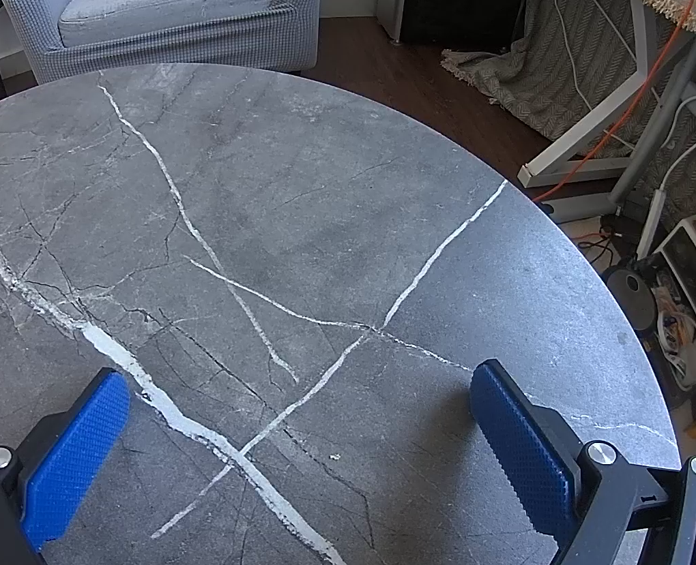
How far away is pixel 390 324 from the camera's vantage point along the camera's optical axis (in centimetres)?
12.9

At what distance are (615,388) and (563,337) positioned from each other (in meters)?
0.03

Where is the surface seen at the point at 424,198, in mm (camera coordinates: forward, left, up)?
(159, -30, 32)

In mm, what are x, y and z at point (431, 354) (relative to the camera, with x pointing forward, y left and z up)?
(125, -26, -22)

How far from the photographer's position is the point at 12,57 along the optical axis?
39.64 inches

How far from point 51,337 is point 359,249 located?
0.11 meters

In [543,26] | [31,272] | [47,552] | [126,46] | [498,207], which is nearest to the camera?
[47,552]

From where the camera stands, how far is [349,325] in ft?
0.42

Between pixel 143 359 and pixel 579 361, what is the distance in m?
0.14

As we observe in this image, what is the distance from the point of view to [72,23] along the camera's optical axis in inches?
23.52

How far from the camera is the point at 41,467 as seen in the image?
0.06 meters

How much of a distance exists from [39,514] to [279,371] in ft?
0.25

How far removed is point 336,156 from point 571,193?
0.96 m

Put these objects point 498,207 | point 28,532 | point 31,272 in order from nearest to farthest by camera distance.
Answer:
point 28,532 < point 31,272 < point 498,207

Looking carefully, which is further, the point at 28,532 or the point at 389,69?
the point at 389,69

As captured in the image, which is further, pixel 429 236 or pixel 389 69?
pixel 389 69

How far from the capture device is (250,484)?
0.10m

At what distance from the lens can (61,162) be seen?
15.6cm

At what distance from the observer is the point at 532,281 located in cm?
14.2

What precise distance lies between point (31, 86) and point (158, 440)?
1.56 m

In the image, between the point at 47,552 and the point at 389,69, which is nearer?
the point at 47,552

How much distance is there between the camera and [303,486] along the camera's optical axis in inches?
4.00

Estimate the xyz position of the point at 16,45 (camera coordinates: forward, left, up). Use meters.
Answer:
(0.990, 1.205, 0.862)
